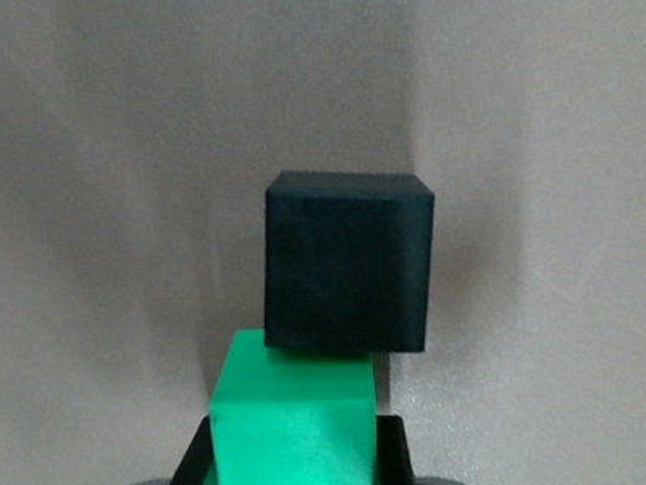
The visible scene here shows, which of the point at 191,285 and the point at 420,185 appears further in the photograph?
the point at 191,285

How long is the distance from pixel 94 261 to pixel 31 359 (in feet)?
0.111

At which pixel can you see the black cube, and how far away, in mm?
[349,261], 127 mm

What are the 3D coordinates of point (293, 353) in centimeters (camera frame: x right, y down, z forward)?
(-0.7, 2.6, 14.8)

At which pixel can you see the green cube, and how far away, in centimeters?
[296, 458], 13.3 centimeters

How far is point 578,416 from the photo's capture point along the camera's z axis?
0.565 feet

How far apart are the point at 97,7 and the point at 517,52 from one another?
10.5 centimetres

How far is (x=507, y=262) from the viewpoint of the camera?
0.537ft

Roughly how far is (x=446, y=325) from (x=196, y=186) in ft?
0.248

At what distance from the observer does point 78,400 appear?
6.90 inches

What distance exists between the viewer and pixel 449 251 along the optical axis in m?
0.163

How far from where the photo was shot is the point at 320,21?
152 mm

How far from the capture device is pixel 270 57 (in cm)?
15.4

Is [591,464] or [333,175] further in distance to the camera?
[591,464]

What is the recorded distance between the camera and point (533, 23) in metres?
0.151

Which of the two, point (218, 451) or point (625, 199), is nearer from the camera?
point (218, 451)

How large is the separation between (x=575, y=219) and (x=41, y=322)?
0.475 ft

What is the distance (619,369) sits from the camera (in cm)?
16.9

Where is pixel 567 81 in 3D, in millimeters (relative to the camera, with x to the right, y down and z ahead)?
(62, -40, 153)
